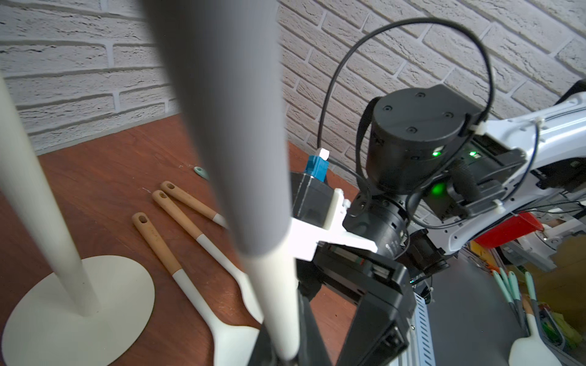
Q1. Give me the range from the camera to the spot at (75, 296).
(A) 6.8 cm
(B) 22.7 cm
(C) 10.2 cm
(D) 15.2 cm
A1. B

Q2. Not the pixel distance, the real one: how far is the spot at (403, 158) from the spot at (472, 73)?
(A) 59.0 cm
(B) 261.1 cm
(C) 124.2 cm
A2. A

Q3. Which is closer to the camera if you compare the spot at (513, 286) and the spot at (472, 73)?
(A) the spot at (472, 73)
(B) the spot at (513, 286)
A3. A

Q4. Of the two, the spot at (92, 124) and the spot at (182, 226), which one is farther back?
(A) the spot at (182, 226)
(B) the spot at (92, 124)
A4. B

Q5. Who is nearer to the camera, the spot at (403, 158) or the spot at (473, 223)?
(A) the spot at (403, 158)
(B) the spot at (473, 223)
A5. A

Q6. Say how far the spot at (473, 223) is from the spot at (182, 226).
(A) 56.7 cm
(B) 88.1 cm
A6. A

